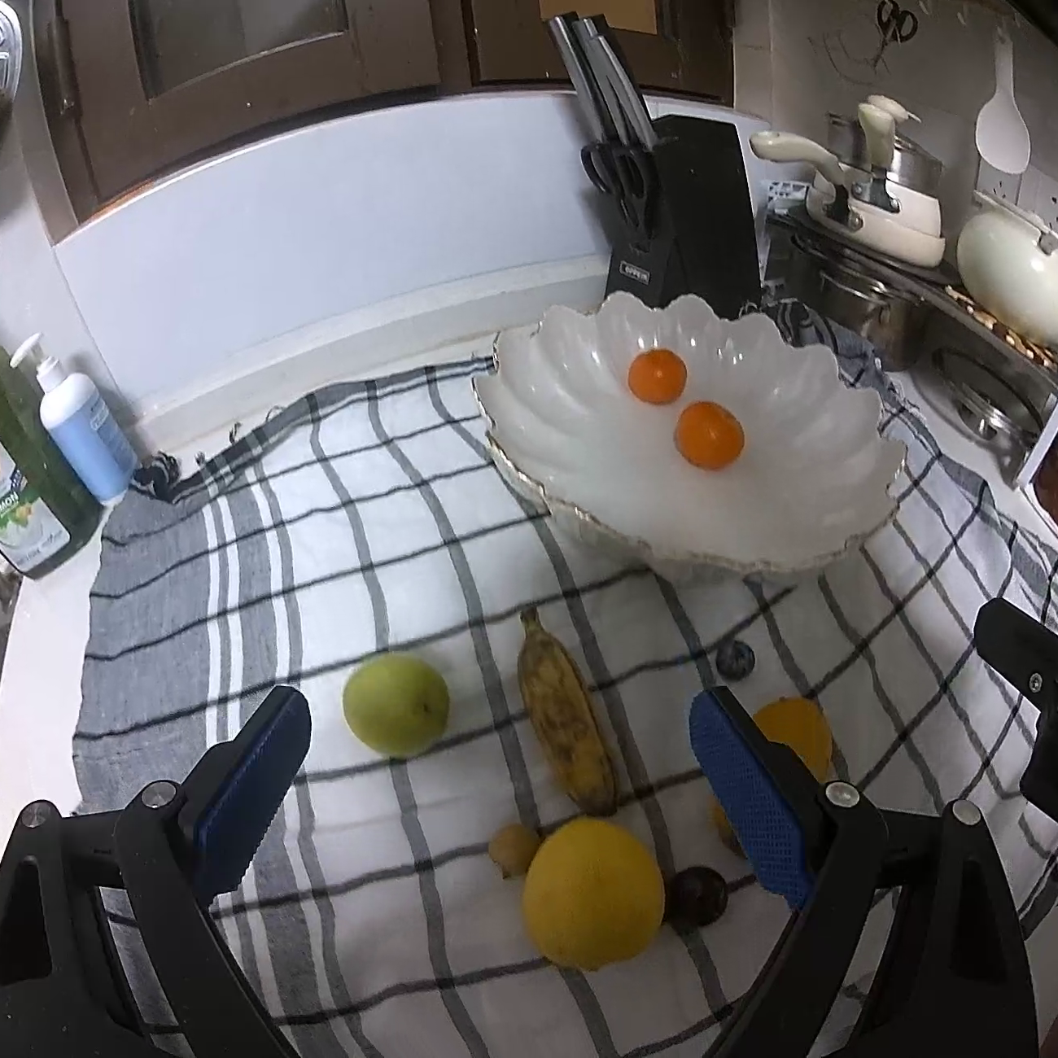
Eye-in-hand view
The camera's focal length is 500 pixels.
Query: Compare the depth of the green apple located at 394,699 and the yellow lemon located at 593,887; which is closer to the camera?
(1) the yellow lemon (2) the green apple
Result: 1
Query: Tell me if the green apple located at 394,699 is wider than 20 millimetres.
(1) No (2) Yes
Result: 2
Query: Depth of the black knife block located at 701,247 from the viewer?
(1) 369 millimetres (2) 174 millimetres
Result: 1
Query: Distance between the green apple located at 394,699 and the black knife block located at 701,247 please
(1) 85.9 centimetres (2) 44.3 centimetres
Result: 2
